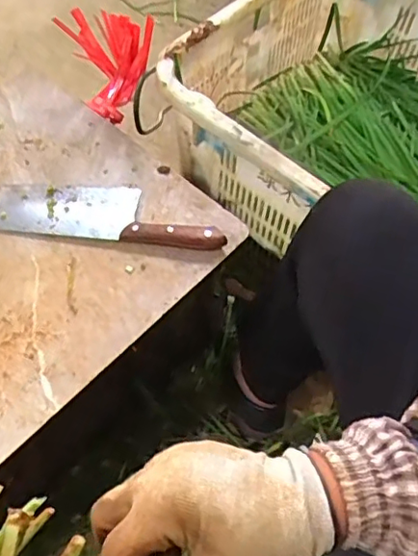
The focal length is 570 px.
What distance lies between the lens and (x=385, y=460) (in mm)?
312

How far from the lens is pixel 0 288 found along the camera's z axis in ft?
2.02

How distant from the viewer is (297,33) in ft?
3.03

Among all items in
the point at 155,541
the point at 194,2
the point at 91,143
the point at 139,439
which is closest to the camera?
the point at 155,541

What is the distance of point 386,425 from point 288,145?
1.991ft

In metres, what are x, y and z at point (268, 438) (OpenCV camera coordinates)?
(0.085, 0.231, 0.833)

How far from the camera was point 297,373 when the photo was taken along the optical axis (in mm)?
710

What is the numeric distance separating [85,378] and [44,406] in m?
0.05

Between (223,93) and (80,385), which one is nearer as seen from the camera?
(80,385)

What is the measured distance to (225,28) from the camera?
2.563 ft

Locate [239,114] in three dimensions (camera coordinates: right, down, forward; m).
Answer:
(0.047, -0.253, 0.869)

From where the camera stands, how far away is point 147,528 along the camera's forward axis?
293 millimetres

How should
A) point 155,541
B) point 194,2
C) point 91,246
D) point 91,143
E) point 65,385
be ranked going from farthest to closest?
1. point 194,2
2. point 91,143
3. point 91,246
4. point 65,385
5. point 155,541

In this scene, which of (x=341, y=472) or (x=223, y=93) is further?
(x=223, y=93)

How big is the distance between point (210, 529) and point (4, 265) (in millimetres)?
434

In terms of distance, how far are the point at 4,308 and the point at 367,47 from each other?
2.519 ft

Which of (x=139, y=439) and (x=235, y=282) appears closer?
(x=139, y=439)

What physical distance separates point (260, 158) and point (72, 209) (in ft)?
0.76

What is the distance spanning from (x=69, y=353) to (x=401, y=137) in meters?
0.63

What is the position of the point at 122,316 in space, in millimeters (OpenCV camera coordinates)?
(-93, 42, 612)

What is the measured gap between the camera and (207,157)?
78.0cm

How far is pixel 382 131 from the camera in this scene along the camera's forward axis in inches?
35.16

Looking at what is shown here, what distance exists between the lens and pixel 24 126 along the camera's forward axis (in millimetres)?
726
